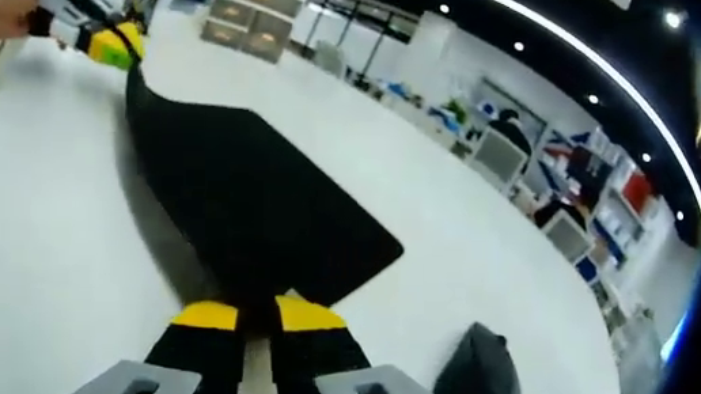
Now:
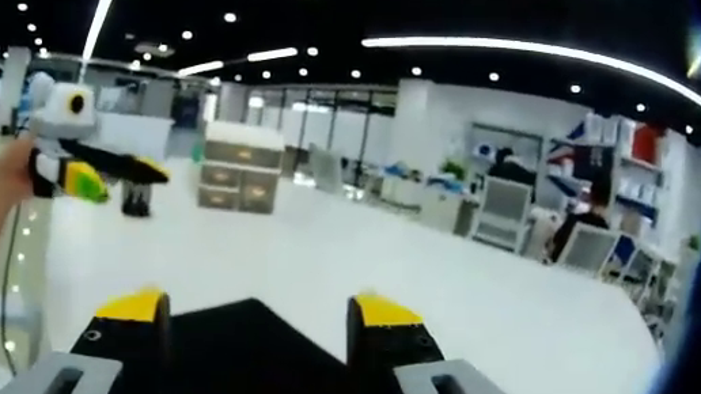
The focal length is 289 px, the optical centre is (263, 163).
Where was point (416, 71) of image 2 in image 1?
[443, 8]
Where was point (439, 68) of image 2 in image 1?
[467, 15]
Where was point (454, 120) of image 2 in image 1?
[467, 69]
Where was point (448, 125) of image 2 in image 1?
[460, 71]
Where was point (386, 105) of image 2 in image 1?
[403, 31]
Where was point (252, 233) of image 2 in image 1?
[254, 70]
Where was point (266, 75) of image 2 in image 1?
out of view
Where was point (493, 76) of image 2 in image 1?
[519, 46]
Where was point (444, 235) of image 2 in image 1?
[442, 150]
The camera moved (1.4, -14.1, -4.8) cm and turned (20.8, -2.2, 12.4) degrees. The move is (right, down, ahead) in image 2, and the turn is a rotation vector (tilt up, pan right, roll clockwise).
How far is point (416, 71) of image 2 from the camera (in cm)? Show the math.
Same point in image 1: (443, 8)
Lens distortion: too large to triangulate
Estimated depth ≈ 469.2 cm
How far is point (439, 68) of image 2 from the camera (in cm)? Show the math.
Same point in image 1: (467, 15)
Lens distortion: too large to triangulate
Estimated depth ≈ 443.9 cm
